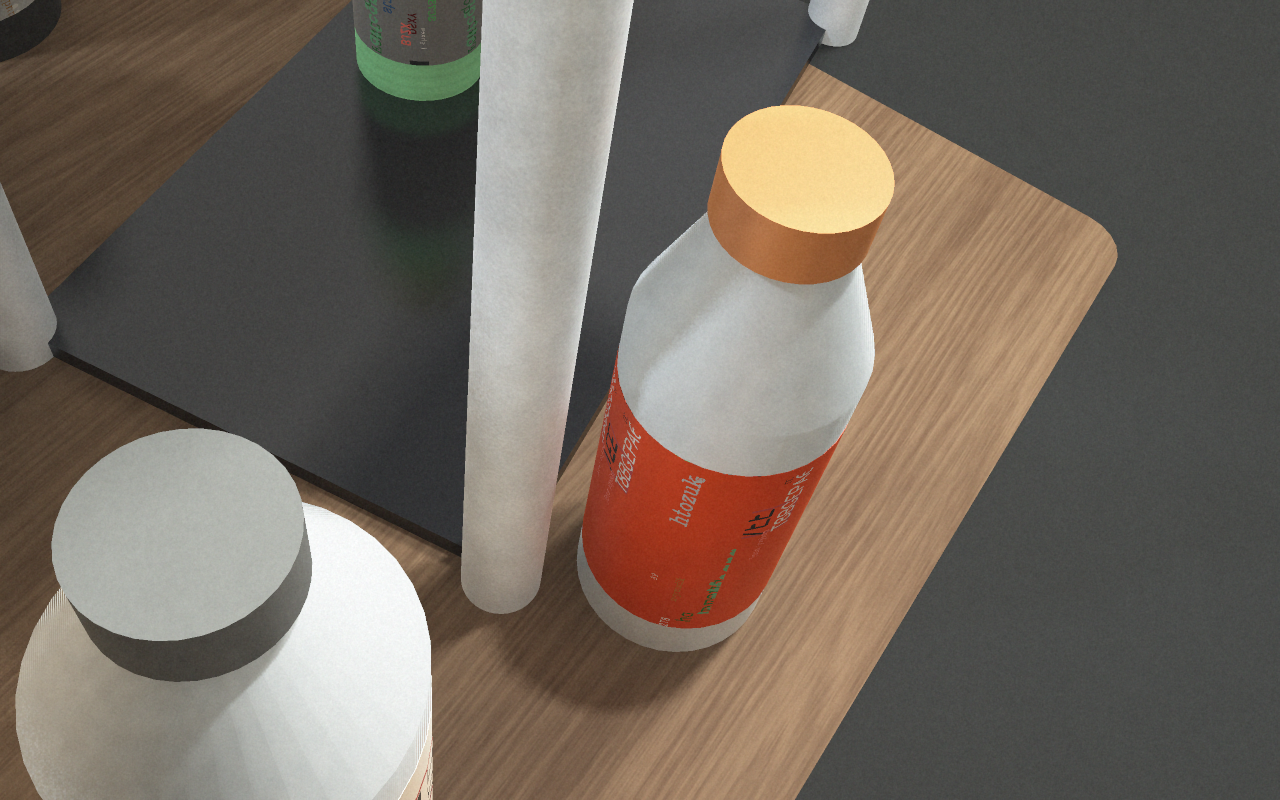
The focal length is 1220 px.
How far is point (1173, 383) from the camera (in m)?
0.39
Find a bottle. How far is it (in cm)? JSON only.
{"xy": [221, 640], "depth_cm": 14.9}
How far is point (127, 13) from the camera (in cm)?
41.9
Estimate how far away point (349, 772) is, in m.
0.18
